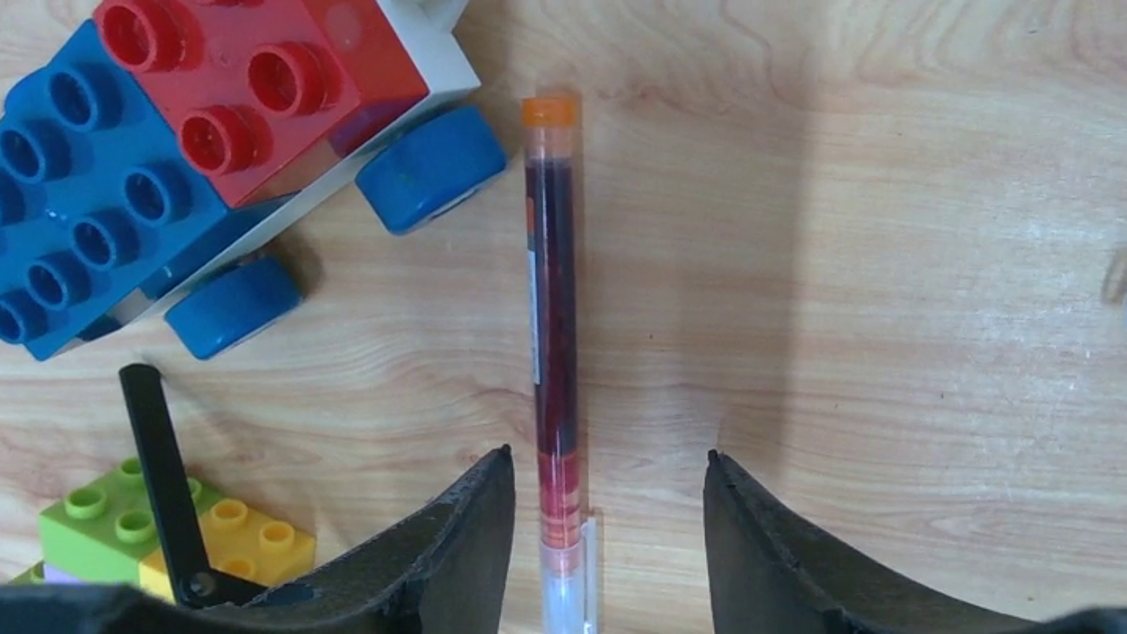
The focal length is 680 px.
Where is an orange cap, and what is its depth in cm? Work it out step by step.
Location: (547, 110)
Endpoints: (523, 112), (576, 112)
Apparent span = 576 - 523 = 53 px
True span ~ 1.0 cm
Depth = focal length * true span / apparent span = 680 * 1.0 / 53 = 12.8 cm
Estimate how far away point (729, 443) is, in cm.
15.4
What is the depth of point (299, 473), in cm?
19.4
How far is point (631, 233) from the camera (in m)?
0.14
